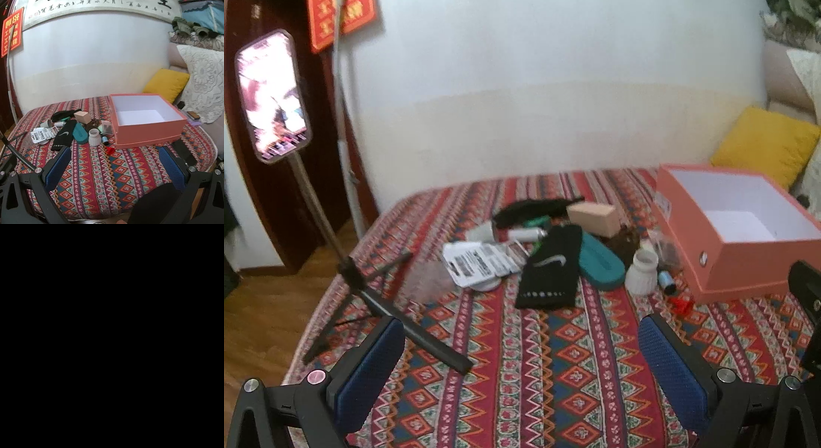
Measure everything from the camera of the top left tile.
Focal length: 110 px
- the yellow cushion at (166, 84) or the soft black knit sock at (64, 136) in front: the soft black knit sock
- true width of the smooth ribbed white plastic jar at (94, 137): 5.3 cm
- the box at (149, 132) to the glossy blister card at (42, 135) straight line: 52.3 cm
